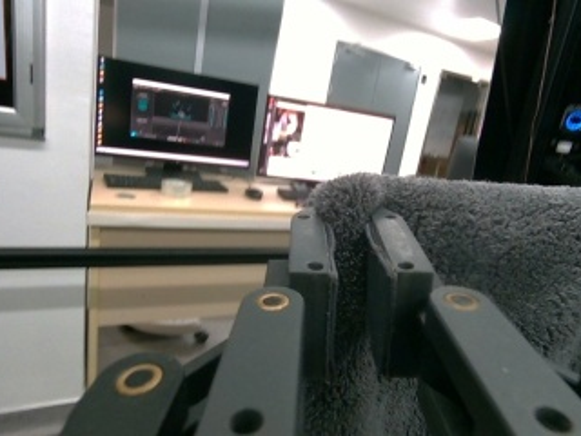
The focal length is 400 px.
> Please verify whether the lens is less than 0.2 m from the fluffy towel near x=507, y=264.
Yes.
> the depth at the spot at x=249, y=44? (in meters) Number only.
1.77
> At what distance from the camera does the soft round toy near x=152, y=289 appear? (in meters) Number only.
Soft round toy not visible.
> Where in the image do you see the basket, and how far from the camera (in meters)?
Not in this picture.
